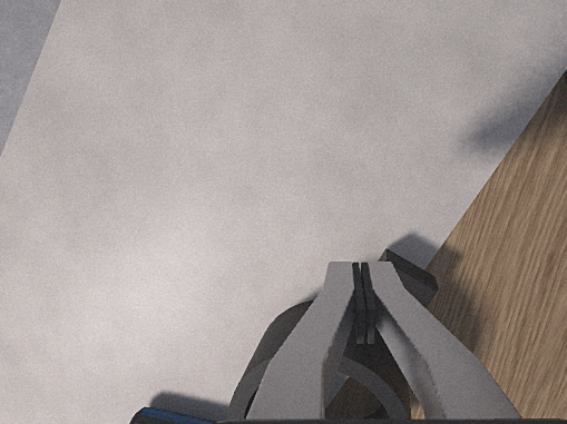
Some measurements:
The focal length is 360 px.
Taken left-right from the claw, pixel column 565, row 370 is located 5 inches right.
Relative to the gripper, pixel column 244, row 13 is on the left.
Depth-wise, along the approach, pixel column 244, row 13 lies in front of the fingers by 4 inches.
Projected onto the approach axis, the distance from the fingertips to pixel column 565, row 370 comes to 2 inches.
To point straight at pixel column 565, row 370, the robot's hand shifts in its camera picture down.
